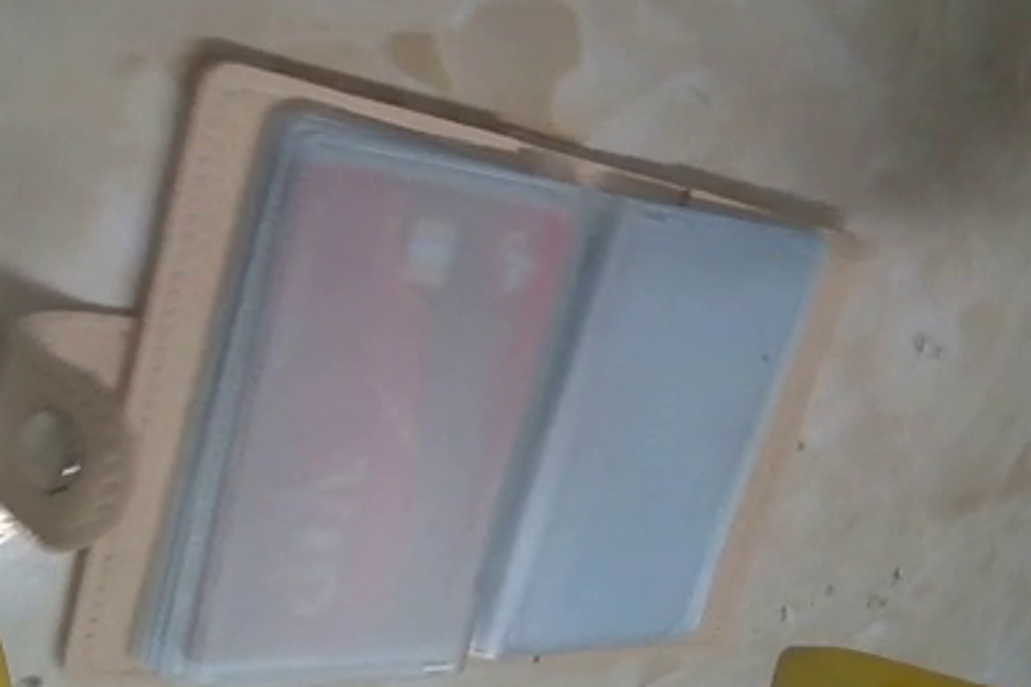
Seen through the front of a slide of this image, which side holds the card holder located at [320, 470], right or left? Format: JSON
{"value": "left"}
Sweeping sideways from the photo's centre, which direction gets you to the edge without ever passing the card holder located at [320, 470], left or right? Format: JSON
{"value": "right"}
